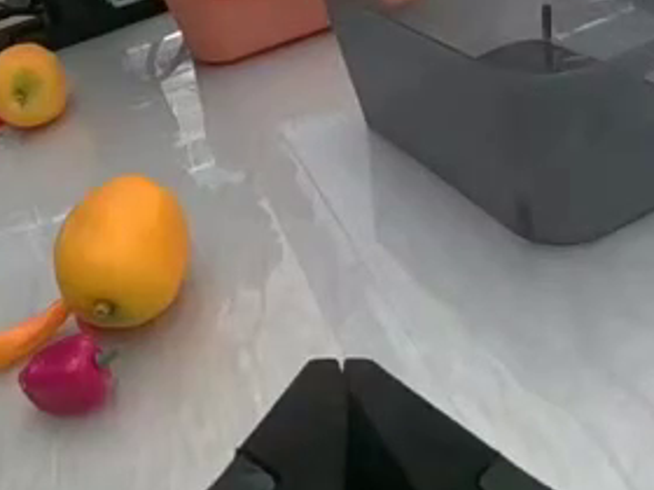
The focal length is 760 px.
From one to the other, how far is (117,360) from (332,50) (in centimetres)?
29.9

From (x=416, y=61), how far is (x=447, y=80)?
0.89 inches

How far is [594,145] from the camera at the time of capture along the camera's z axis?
279 millimetres

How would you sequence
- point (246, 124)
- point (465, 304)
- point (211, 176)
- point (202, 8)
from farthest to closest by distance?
point (202, 8) > point (246, 124) > point (211, 176) > point (465, 304)

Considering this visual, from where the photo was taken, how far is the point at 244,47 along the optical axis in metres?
0.543

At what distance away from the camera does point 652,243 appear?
30.6 centimetres

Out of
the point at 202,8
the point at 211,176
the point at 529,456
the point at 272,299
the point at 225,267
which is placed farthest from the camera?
the point at 202,8

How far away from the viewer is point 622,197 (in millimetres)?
304

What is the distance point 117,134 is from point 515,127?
1.007 feet

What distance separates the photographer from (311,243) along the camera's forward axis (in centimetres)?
35.5

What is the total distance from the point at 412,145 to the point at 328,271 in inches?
3.48

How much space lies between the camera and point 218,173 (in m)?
0.428

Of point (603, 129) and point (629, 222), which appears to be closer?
point (603, 129)

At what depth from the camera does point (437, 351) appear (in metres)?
0.285

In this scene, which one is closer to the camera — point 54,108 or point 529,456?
point 529,456

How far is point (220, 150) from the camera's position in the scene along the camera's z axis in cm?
45.1

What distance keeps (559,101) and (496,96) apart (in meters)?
0.024

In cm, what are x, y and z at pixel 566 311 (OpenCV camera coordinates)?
(8.8, 2.5, 28.8)

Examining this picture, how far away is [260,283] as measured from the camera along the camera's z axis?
339 millimetres

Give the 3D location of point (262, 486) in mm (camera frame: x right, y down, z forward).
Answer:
(-6, 21, 67)

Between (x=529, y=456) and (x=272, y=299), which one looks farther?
(x=272, y=299)

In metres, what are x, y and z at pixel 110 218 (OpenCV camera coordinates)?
(-0.090, -0.011, 0.311)

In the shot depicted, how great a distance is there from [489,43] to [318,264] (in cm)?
20.1
